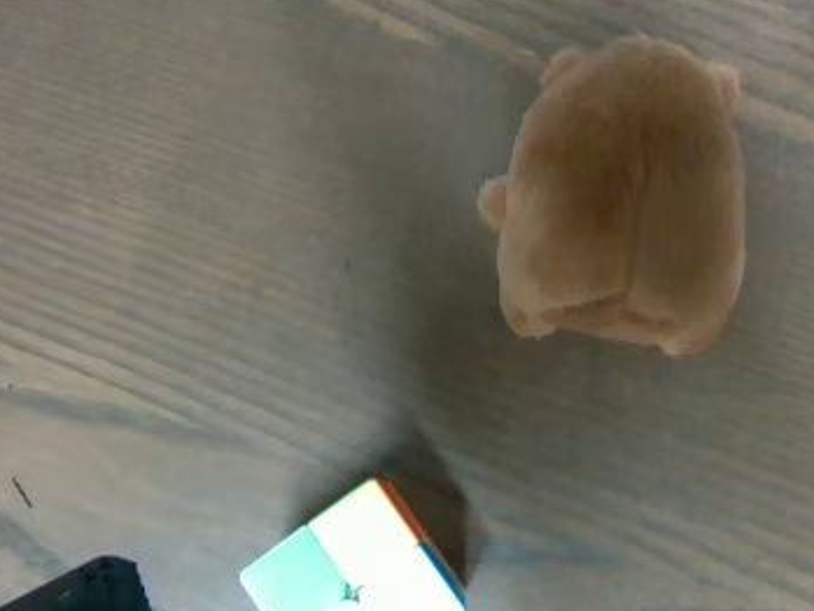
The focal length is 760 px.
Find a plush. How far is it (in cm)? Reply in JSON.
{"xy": [614, 206], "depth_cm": 23.1}
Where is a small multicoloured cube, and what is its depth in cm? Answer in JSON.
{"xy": [355, 588], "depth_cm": 22.5}
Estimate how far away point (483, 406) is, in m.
0.29
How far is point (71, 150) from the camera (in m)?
0.31
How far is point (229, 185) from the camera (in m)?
0.31
